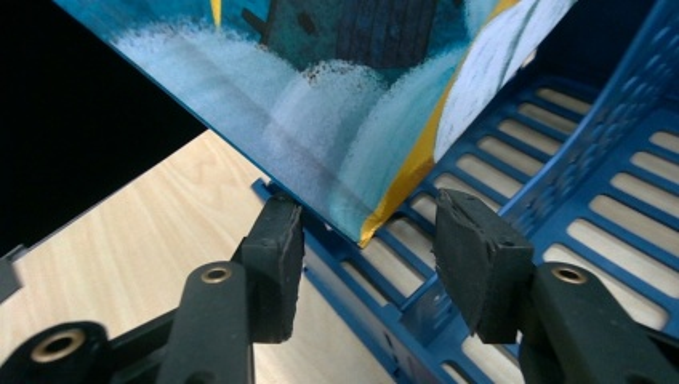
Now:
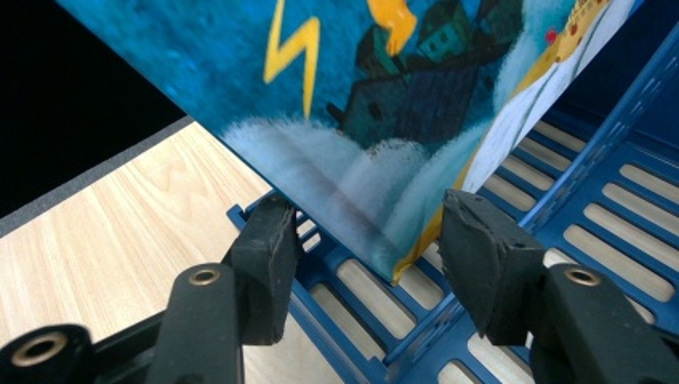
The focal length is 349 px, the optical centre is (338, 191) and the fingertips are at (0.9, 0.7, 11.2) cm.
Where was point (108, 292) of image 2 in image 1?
[150, 275]
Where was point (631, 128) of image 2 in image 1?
[661, 93]
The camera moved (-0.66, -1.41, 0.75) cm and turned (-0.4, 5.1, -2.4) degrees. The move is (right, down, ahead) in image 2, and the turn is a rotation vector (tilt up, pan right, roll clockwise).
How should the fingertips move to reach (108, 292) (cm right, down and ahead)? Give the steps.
Match in image 1: (150, 275)
Lens distortion: small
Corrected for the turn = (150, 275) rotated by (0.4, -5.1, 2.4) degrees = (105, 268)
Disparity in y = 268 - 292 = -24 px
Pixels from centre = 268 - 191 = 77 px
Depth = (focal length × move down - pixels from centre × move ahead) / disparity = (349 × (-1.41) - 77 × 0.75) / (-24) = (-492.09 - 57.75) / (-24) = -549.84 / (-24) = 22.9 cm
Right of the camera ≈ -15.3 cm
Down from the camera ≈ 6.7 cm
From the fingertips = (right, down, depth) - fingertips = (-15.3, 6.7, 22.9) - (0.9, 0.7, 11.2) = (-16.2, 6.0, 11.7) cm
If I closed now, would that point be between the fingertips? no
